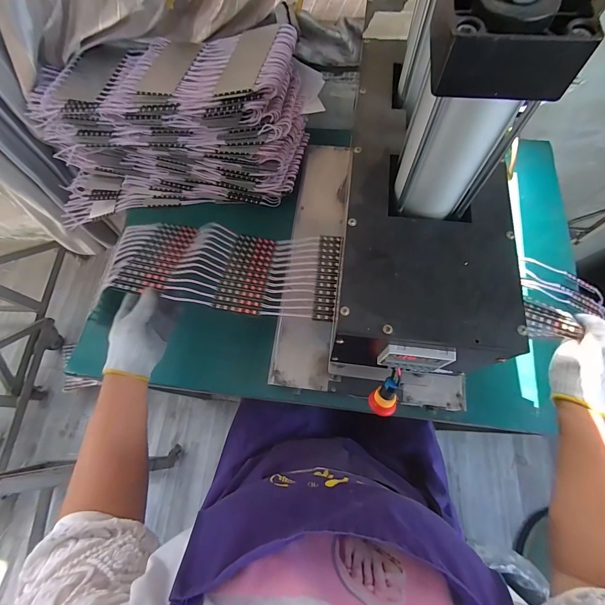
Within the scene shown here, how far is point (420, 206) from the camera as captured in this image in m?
0.245

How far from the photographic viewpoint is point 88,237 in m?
1.000

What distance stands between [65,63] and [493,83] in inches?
30.94

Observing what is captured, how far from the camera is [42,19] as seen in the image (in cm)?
53.6

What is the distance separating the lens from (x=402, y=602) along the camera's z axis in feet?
0.675

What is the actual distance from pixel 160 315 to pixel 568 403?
61.3 cm

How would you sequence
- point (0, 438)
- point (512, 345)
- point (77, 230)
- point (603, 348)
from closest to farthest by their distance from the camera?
point (512, 345) → point (603, 348) → point (77, 230) → point (0, 438)

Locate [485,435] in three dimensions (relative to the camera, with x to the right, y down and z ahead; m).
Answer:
(0.672, 0.490, 1.144)

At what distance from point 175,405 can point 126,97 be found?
1.051 meters

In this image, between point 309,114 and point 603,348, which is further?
point 309,114

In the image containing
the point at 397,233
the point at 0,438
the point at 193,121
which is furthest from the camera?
the point at 0,438

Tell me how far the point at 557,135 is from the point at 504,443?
1.006 meters

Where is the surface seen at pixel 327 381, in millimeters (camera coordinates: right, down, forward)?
(40, 128, 504)

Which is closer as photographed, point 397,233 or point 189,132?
point 397,233

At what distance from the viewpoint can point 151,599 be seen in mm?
201

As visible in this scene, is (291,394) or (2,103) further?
(2,103)

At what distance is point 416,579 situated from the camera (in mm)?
219

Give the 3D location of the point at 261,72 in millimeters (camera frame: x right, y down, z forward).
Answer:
(-66, -372, 504)

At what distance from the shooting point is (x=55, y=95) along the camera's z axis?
0.584m

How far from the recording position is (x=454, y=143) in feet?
0.644

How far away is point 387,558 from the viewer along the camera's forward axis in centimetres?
23.5

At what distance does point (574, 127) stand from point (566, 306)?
469mm

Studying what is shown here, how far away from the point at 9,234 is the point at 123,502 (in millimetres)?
1749
